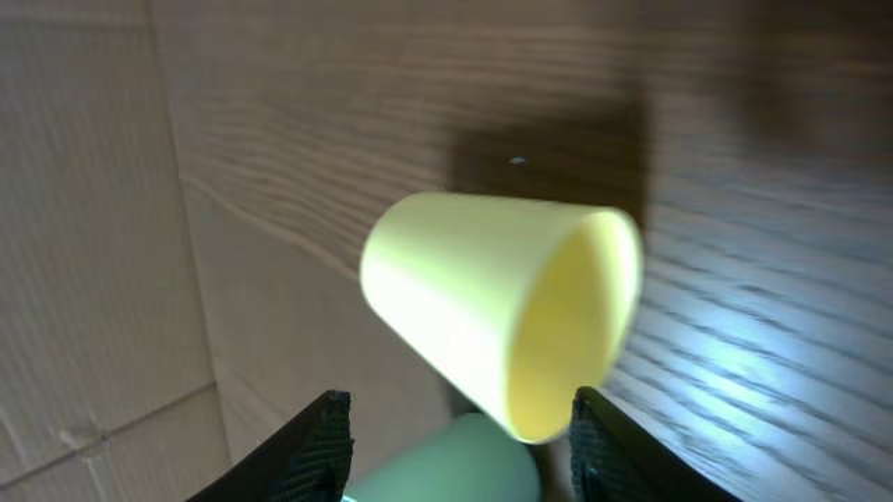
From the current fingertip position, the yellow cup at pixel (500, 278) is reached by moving 1.5 cm right, 1.1 cm up and 3.8 cm forward.
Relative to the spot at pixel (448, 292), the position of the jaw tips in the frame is lower.
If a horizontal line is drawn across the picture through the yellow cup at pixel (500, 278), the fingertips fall below it.
